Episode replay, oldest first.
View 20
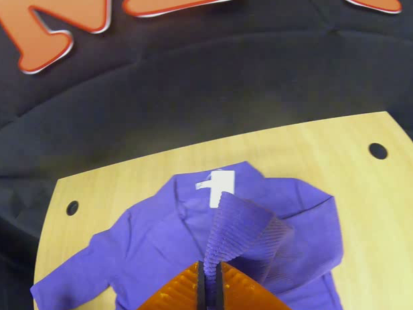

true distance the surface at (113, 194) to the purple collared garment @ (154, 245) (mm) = 225
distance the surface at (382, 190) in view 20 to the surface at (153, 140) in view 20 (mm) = 554
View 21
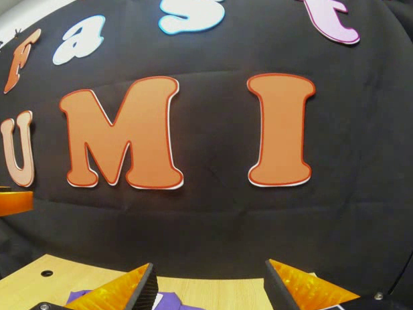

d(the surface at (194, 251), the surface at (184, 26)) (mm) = 703
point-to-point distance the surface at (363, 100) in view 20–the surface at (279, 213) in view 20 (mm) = 394
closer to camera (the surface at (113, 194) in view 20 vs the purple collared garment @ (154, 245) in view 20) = purple collared garment @ (154, 245) in view 20
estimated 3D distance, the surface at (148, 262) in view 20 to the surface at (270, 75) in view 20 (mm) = 450
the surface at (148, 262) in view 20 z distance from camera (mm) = 341
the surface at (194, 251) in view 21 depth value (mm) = 569
